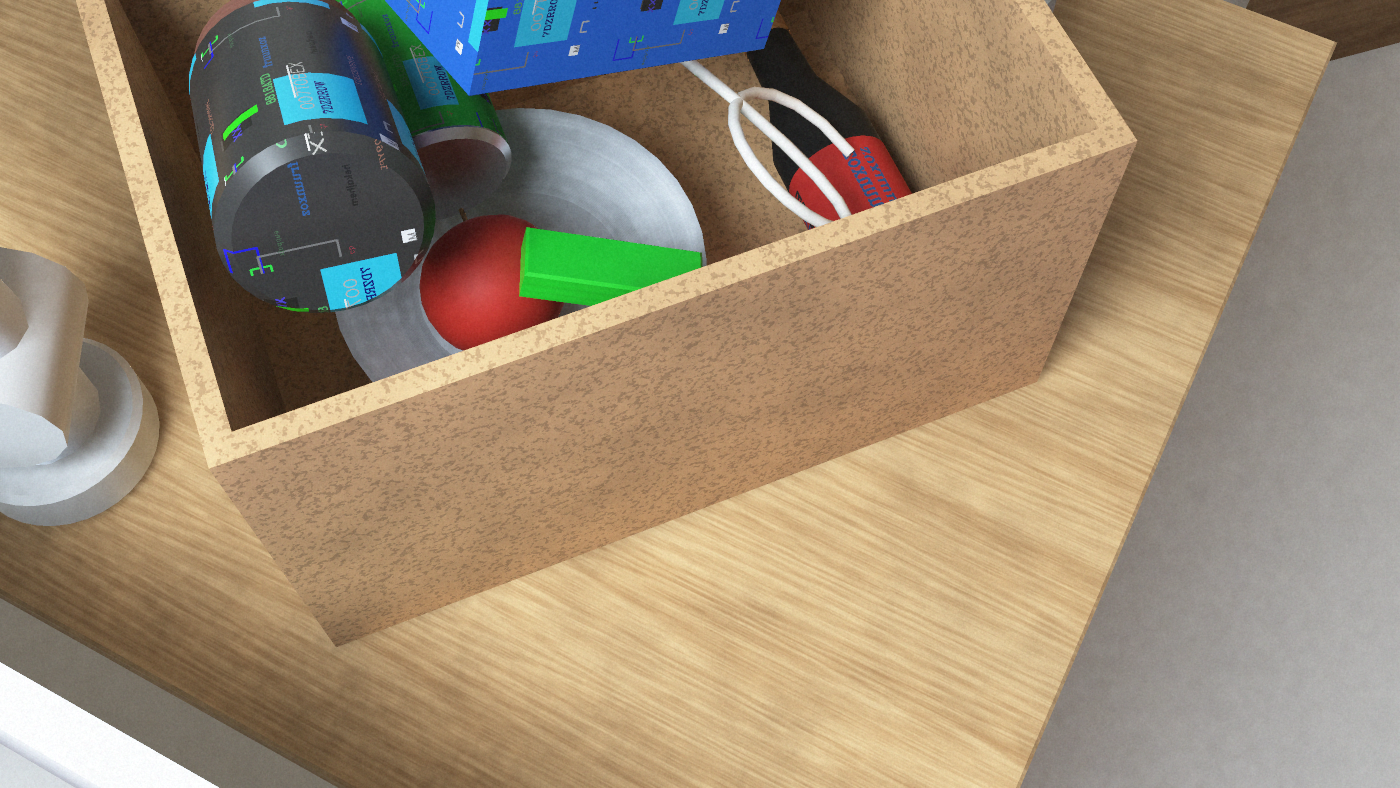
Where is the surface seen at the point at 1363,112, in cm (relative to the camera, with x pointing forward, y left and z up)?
(186.9, -81.9, 34.7)

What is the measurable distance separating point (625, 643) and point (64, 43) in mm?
532

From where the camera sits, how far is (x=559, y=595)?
78.3cm

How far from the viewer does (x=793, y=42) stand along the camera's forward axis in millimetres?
890

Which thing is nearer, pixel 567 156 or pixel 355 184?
pixel 355 184

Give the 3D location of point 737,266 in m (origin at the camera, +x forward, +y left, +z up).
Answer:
(0.612, -0.015, 0.052)

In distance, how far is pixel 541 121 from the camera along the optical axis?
2.650ft

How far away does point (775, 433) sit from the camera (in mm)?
755

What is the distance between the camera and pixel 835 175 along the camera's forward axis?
0.826 m

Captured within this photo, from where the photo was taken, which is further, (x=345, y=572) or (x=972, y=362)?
(x=972, y=362)

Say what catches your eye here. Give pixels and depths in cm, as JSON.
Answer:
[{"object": "jar", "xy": [306, 156], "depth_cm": 58.4}]

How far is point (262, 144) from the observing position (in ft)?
1.920

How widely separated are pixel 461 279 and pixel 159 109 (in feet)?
0.582

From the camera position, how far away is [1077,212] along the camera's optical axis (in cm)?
67.6

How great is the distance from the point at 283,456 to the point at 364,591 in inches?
6.06

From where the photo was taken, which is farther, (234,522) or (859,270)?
(234,522)

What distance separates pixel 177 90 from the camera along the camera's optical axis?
0.804 metres

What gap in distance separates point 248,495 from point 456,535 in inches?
5.09
